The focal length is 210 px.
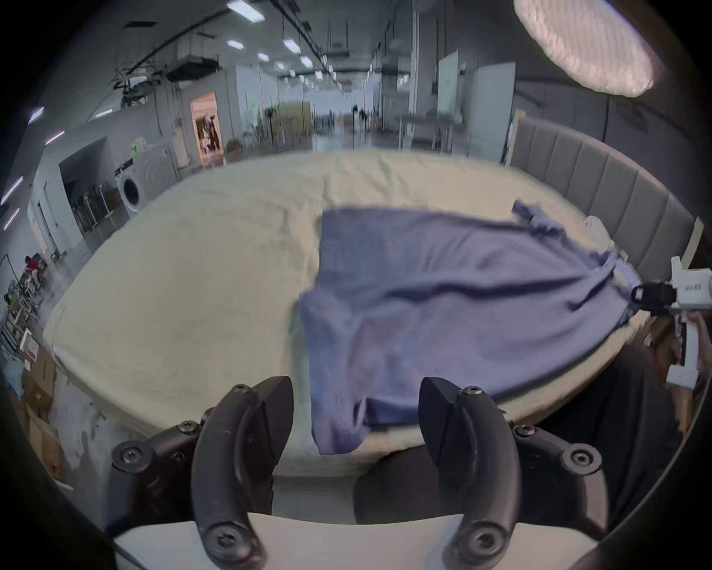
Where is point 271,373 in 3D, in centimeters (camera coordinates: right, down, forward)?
(-7.2, 7.4, 16.1)

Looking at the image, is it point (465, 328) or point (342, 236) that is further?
point (342, 236)

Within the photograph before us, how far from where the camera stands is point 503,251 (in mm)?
276

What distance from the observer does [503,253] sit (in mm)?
271

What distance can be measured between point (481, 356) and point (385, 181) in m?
0.449

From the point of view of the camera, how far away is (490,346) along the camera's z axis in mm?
170

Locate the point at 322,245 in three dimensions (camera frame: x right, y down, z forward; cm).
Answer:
(-4.6, -5.3, 27.6)

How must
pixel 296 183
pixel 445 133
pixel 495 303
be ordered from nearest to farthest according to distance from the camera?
pixel 495 303 < pixel 296 183 < pixel 445 133

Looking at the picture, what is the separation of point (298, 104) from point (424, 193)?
6.716 m

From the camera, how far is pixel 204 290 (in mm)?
228

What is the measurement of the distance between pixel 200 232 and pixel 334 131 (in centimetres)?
670.5

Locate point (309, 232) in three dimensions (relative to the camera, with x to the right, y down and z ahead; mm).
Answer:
(-70, -79, 304)

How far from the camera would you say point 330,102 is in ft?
15.194

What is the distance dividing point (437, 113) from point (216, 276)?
394.1 cm

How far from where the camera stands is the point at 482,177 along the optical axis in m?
0.604

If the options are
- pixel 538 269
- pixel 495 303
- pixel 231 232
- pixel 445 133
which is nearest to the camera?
pixel 495 303

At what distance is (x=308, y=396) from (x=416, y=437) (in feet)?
0.296

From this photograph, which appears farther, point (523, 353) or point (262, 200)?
point (262, 200)

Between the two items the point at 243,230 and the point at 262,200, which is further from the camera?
the point at 262,200

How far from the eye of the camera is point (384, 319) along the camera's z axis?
18.8 cm

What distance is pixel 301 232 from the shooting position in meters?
0.304

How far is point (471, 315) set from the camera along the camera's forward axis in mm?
193

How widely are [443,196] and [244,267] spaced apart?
42.2 cm
